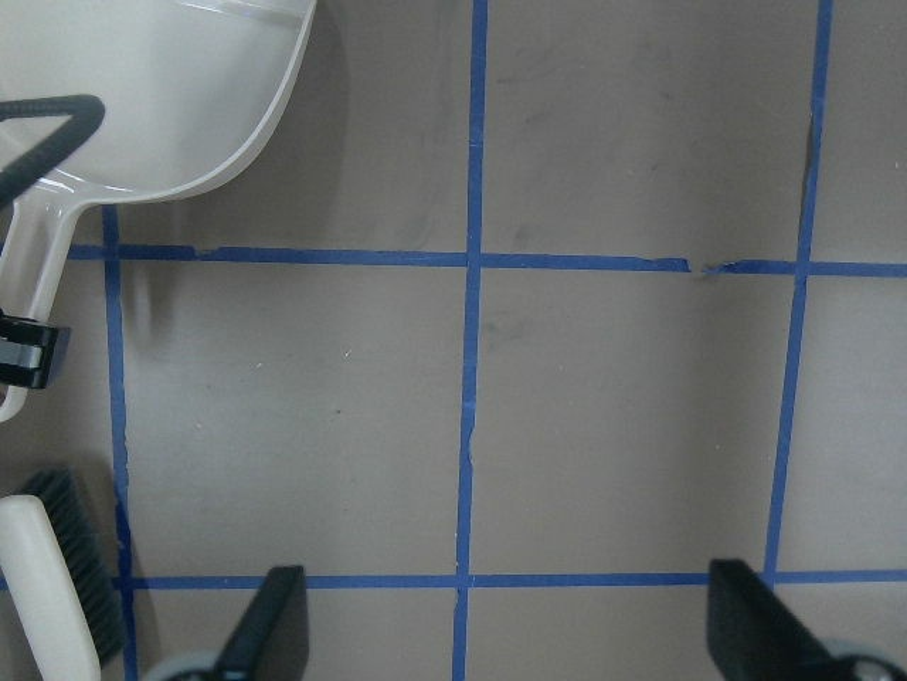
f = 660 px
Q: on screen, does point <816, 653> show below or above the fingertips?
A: In the photo, point <816, 653> is below the fingertips.
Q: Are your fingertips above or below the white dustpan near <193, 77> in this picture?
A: In the picture, the fingertips are below the white dustpan near <193, 77>.
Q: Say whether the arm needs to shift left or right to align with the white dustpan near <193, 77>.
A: I'd say left.
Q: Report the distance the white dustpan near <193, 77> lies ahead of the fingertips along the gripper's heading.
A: The white dustpan near <193, 77>: 28.7 centimetres.
